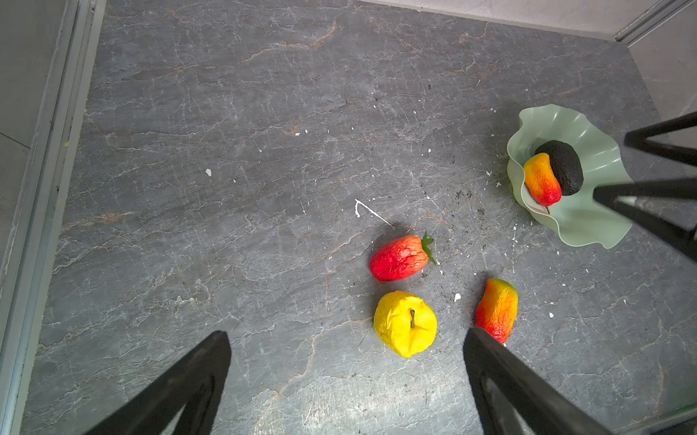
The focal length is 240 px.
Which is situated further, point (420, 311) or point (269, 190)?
point (269, 190)

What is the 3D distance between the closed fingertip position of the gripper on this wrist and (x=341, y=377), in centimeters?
24.7

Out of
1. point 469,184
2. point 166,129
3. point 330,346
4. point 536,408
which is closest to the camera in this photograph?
point 536,408

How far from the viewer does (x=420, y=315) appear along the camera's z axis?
27.7 cm

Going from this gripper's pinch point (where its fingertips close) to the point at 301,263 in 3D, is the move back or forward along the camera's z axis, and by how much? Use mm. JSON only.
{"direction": "forward", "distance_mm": 225}

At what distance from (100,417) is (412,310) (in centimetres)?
33.5

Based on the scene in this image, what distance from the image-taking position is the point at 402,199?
37.2 cm

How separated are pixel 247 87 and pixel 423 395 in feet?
1.53

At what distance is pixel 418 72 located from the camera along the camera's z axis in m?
0.44

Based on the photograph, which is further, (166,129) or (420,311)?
(166,129)

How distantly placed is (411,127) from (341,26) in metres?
0.21

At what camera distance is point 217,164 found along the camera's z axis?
12.89 inches

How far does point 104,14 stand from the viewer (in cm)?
34.5

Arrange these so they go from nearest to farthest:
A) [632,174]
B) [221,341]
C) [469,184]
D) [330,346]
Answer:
1. [221,341]
2. [330,346]
3. [469,184]
4. [632,174]

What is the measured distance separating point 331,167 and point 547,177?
1.099ft

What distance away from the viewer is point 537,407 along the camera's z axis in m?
0.06

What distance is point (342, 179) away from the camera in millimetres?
360

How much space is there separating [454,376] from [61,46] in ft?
2.17

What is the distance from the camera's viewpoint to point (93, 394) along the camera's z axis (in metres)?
0.25

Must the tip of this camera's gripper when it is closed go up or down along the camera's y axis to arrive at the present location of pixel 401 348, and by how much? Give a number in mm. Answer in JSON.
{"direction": "down", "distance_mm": 92}

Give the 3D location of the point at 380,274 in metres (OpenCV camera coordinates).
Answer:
(0.044, 0.079, 0.321)

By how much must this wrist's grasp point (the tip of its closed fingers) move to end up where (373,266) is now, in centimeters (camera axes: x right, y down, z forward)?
(3.5, 1.9, 22.9)

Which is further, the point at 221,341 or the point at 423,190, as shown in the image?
the point at 423,190

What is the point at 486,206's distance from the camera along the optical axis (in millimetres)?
400

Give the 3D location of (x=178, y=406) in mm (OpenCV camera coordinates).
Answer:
(-47, 52, 69)

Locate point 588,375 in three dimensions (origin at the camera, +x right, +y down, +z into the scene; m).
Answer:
(0.359, 0.232, 0.364)

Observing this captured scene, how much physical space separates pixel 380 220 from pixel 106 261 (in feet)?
1.09
